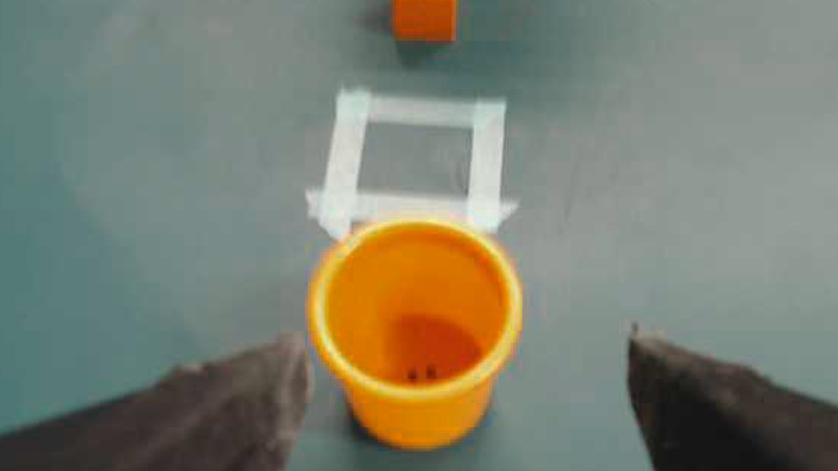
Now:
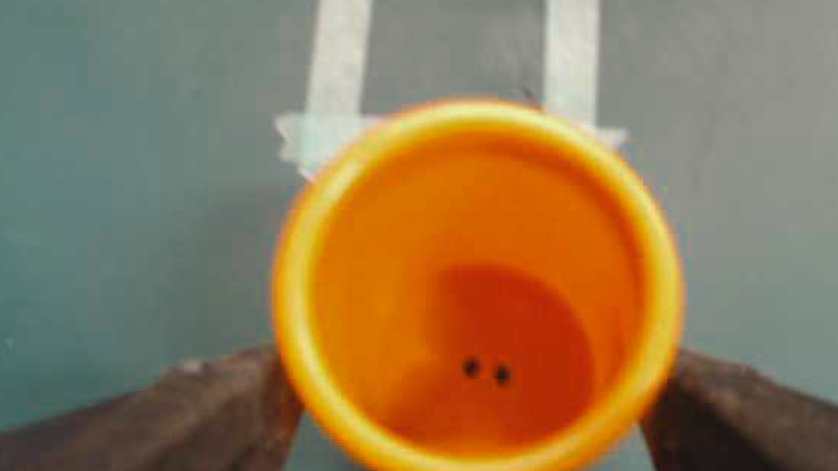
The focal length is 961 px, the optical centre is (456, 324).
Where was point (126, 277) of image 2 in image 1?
[214, 282]
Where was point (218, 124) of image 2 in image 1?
[270, 197]
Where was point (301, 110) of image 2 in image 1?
[321, 189]
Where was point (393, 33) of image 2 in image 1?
[378, 147]
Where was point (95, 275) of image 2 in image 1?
[196, 281]
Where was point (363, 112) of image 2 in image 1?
[358, 192]
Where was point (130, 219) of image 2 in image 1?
[217, 250]
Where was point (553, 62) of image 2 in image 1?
[475, 166]
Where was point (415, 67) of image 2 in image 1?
[391, 167]
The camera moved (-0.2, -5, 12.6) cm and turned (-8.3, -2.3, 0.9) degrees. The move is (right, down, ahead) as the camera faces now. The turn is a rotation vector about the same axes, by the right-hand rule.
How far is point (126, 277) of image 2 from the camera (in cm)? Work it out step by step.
Match in image 1: (214, 282)
Lens distortion: small
Corrected for the turn = (214, 282) rotated by (8.3, 2.3, -0.9) degrees = (249, 145)
Shift in y = 145 − 277 = -132 px
Pixels from centre = 145 − 324 = -179 px
Depth = (focal length × move down − pixels from centre × move ahead) ÷ shift = (961 × (-5) − (-179) × 12.6) ÷ (-132) = (-4805 − (-2255.4)) ÷ (-132) = -2549.6 ÷ (-132) = 19.3 cm
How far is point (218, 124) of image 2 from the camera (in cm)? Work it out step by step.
Match in image 1: (270, 197)
Lens distortion: small
Corrected for the turn = (270, 197) rotated by (8.3, 2.3, -0.9) degrees = (302, 56)
Shift in x = 302 − 218 = 84 px
Pixels from centre = 302 − 456 = -154 px
Depth = (focal length × move right − pixels from centre × move ahead) ÷ shift = (961 × (-0.2) − (-154) × 12.6) ÷ 84 = (-192.2 − (-1940.4)) ÷ 84 = 1748.2 ÷ 84 = 20.8 cm
